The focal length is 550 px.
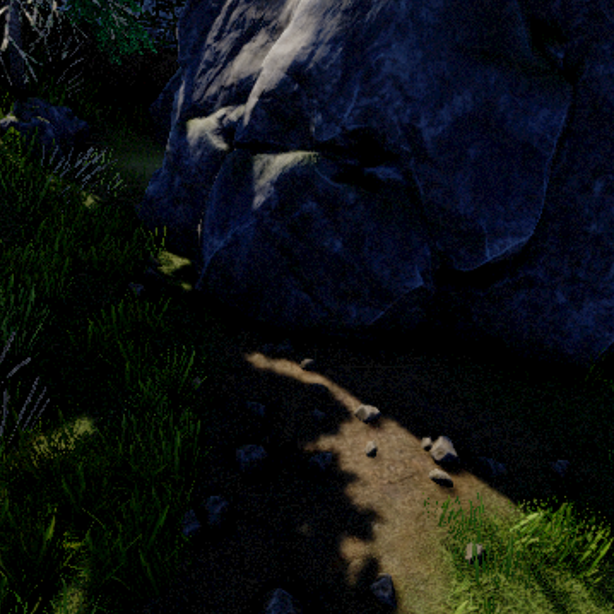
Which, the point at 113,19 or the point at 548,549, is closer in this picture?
the point at 548,549

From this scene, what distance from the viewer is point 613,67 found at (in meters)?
6.96

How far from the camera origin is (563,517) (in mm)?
4853

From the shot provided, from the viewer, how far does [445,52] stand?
21.8ft

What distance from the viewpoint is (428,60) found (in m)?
6.62

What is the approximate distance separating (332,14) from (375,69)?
3.86 feet

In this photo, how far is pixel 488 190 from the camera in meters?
6.84

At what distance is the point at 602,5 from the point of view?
692 centimetres

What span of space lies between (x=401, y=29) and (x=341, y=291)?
338 centimetres

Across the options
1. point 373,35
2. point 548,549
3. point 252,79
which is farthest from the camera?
point 252,79

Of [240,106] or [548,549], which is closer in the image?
[548,549]

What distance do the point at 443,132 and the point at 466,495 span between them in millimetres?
4289

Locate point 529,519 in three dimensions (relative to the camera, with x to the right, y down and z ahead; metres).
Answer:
(2.03, 1.91, 4.88)

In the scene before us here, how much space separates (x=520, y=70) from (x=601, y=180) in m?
1.89

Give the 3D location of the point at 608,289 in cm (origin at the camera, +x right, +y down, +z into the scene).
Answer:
(434, -25, 745)

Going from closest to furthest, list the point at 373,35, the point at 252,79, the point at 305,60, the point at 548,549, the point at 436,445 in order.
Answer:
the point at 548,549, the point at 436,445, the point at 373,35, the point at 305,60, the point at 252,79

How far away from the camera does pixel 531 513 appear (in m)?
5.10

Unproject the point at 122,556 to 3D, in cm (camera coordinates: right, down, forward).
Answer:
(-136, 186, 440)

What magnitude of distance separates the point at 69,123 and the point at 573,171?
9.26 meters

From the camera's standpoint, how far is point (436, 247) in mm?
7026

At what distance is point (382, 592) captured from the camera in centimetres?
430

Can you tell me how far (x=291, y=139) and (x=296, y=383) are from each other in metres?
3.27

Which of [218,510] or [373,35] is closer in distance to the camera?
[218,510]
